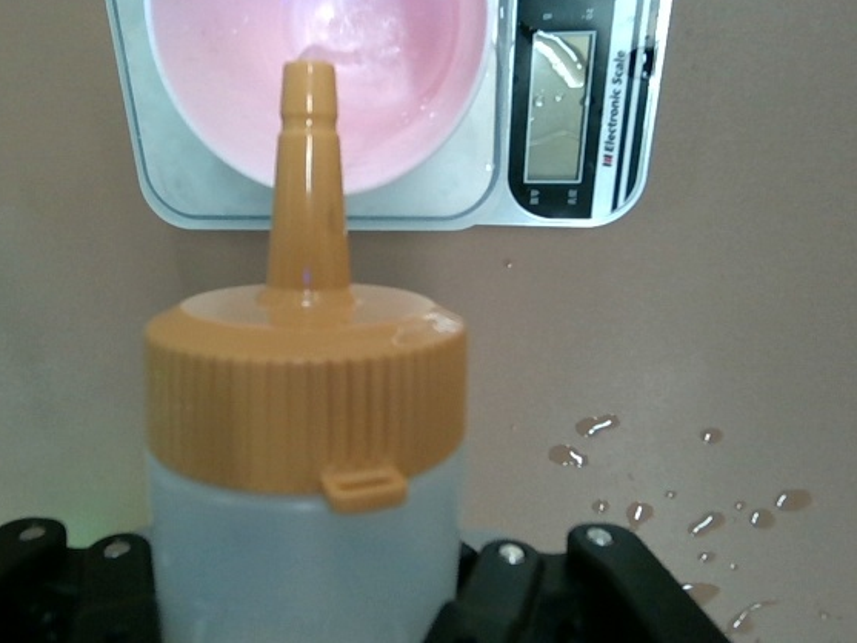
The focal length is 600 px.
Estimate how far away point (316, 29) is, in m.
0.191
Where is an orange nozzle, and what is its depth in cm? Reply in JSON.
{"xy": [305, 165], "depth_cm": 9.9}
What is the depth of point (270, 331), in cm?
8.2
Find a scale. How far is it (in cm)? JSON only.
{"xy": [565, 89], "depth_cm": 21.8}
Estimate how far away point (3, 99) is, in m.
0.280
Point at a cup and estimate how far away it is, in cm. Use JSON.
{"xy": [382, 42], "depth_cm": 19.3}
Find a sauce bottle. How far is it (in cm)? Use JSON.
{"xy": [305, 536], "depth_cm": 7.4}
